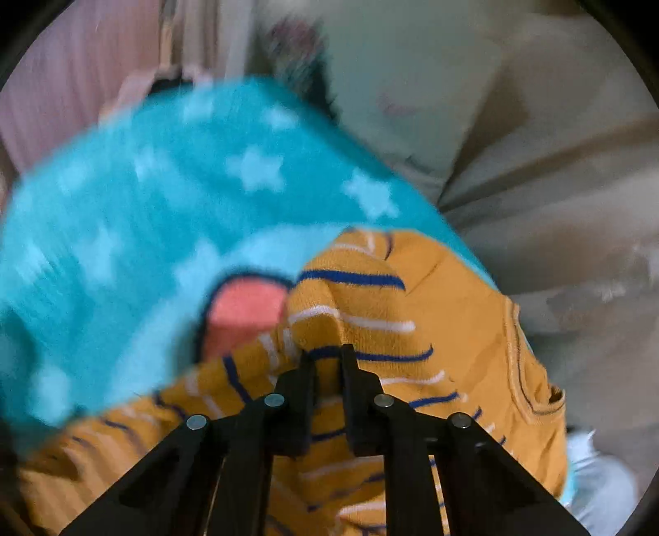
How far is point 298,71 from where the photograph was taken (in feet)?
0.690

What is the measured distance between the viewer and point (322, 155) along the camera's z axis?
224 mm

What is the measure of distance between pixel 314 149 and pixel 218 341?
0.196 meters

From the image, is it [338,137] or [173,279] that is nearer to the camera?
[173,279]

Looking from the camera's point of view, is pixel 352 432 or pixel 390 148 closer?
pixel 352 432

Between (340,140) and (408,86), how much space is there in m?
0.105

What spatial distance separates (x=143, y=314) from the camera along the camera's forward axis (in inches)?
5.07

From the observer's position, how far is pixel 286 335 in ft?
0.398

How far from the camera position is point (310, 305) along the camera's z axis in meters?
0.121

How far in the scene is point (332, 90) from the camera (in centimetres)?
19.9

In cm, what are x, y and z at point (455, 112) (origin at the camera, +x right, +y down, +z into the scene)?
(10.3, -13.6, 14.9)

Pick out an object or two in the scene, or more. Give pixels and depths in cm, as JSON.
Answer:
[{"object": "shirt", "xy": [370, 322], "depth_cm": 13.0}]

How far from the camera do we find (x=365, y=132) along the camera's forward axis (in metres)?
0.225

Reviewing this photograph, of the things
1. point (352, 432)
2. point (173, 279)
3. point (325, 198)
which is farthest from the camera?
point (325, 198)

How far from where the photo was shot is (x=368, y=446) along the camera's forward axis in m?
0.066

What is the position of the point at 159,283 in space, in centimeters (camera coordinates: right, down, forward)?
(-10.8, 0.0, 13.9)

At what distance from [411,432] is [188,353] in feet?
0.408

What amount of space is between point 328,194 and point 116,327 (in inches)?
7.46
